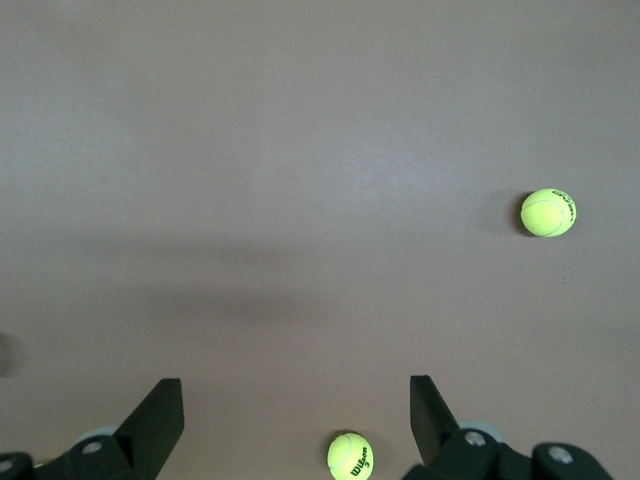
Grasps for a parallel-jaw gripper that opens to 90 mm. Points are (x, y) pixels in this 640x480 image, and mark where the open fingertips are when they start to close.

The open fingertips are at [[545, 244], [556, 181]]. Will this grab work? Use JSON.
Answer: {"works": true}

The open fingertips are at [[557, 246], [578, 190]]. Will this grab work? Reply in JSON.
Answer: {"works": false, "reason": "slips"}

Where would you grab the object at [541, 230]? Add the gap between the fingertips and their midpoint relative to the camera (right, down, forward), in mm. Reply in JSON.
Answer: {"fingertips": [[539, 242], [548, 182]], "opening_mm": 85, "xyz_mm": [308, -40, 534]}

